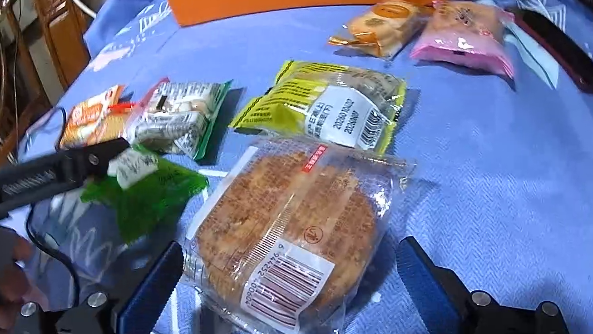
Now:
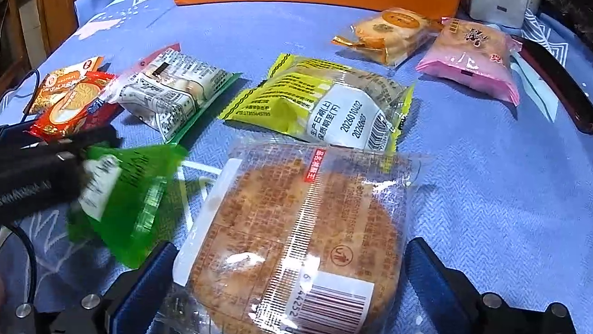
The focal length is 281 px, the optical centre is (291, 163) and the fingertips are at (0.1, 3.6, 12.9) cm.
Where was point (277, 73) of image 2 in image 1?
[281, 80]
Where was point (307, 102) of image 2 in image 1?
[302, 105]
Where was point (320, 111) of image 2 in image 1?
[314, 112]
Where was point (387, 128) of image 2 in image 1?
[381, 121]
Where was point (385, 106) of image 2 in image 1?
[379, 100]
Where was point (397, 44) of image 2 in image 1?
[390, 35]
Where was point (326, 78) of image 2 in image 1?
[321, 81]
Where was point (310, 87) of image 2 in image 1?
[306, 91]
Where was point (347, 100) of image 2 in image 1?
[339, 99]
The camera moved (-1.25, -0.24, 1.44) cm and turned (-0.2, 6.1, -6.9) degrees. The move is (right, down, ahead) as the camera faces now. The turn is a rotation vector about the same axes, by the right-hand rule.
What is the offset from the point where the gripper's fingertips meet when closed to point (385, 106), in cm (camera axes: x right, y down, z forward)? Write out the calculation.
In image 1: (379, 100)
Lens distortion: small
Corrected for the turn = (379, 100) rotated by (0.2, -6.1, 6.9) degrees = (354, 110)
Parallax in x = 354 - 385 = -31 px
Pixels from centre = 354 - 291 = 63 px
Depth = (focal length * move right - pixels from centre * move ahead) / parallax = (281 * (-1.25) - 63 * 1.44) / (-31) = (-351.25 - 90.72) / (-31) = -441.97 / (-31) = 14.3 cm
Right of the camera ~ 5.0 cm
Down from the camera ~ -3.0 cm
Offset = (right, down, depth) - fingertips = (5.0, -3.0, 14.3) - (0.1, 3.6, 12.9) = (4.9, -6.6, 1.4) cm
Between the fingers? no
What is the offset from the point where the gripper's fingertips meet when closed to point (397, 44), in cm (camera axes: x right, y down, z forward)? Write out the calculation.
In image 1: (390, 35)
Lens distortion: significant, but it mostly cancels in the depth
Corrected for the turn = (390, 35) rotated by (0.2, -6.1, 6.9) degrees = (372, 49)
Parallax in x = 372 - 397 = -25 px
Pixels from centre = 372 - 291 = 81 px
Depth = (focal length * move right - pixels from centre * move ahead) / parallax = (281 * (-1.25) - 81 * 1.44) / (-25) = (-351.25 - 116.64) / (-25) = -467.89 / (-25) = 18.7 cm
Right of the camera ~ 8.0 cm
Down from the camera ~ -8.9 cm
Offset = (right, down, depth) - fingertips = (8.0, -8.9, 18.7) - (0.1, 3.6, 12.9) = (7.9, -12.5, 5.8) cm
Between the fingers? no
